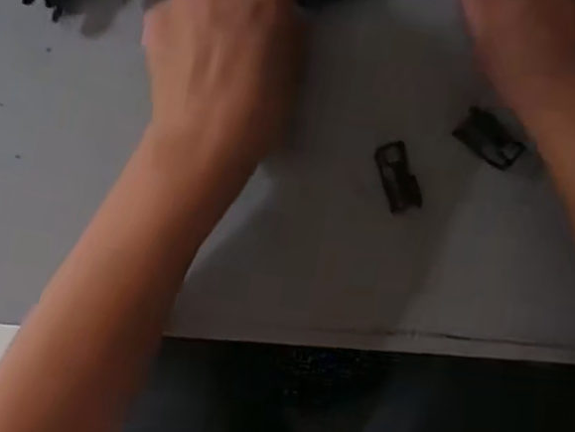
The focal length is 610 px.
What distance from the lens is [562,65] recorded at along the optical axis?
1.017 feet

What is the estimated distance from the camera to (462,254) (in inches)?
14.32

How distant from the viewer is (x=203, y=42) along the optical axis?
28.6cm

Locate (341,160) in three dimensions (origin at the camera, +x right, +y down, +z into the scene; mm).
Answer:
(32, -33, 359)

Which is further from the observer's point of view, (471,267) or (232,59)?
(471,267)

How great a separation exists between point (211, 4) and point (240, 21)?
0.052 feet

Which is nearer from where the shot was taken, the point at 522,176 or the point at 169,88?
the point at 169,88

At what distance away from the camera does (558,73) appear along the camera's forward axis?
310 mm

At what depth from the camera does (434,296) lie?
0.365m

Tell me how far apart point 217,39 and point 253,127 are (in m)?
0.043

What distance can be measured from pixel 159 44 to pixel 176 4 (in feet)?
0.065

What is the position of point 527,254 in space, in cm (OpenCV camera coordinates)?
(14.2, 2.3, 34.9)

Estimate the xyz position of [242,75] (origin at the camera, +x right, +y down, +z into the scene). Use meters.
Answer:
(-0.020, -0.064, 0.284)

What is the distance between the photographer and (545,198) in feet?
1.134

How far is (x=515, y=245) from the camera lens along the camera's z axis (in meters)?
0.353

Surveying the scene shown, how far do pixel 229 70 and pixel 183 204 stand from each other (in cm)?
6.5

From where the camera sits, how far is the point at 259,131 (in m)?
0.293

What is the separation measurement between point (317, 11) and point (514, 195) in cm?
15.8

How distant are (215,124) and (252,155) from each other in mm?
24

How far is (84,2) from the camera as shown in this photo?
0.348 m
